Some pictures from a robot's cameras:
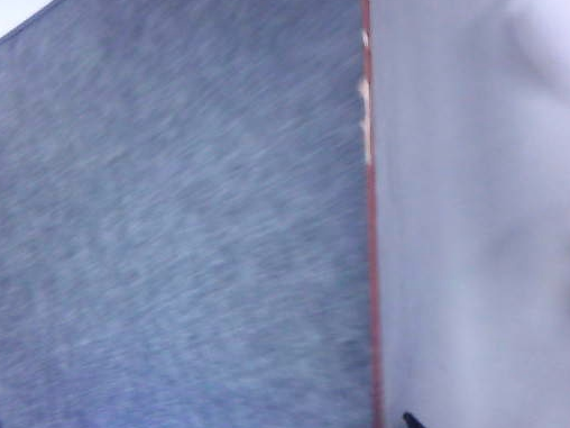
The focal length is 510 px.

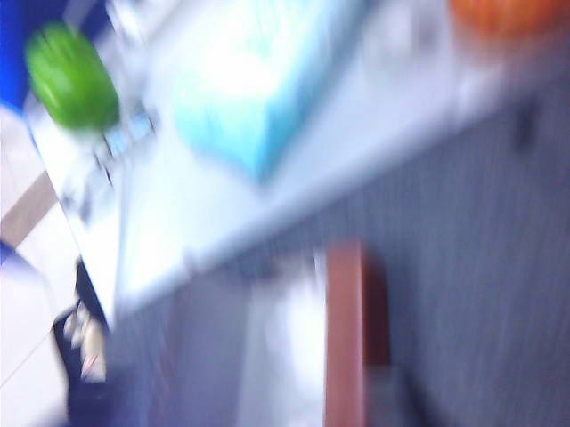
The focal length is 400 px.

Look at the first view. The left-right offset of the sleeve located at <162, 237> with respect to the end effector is 1 inch to the left.
